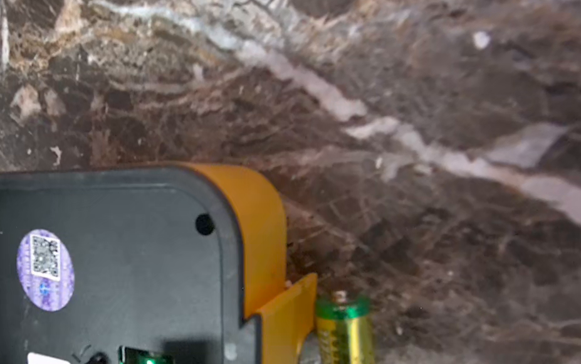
distance camera to the spot at pixel x=301, y=360:
13 centimeters.
the spot at pixel x=467, y=16 depth estimate:
12 centimeters.
the spot at pixel x=397, y=358 z-depth:
12 centimeters.
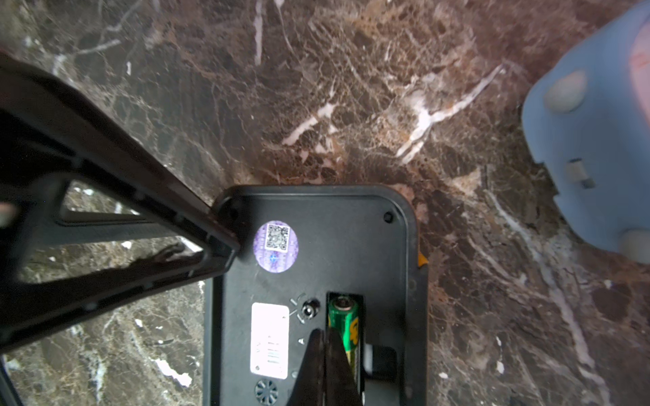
distance camera to the green battery located at x=347, y=316:
10 centimeters.
the alarm located at x=334, y=239 depth estimate:
10 centimeters.
the marble table located at x=351, y=88 z-depth:
14 centimeters.
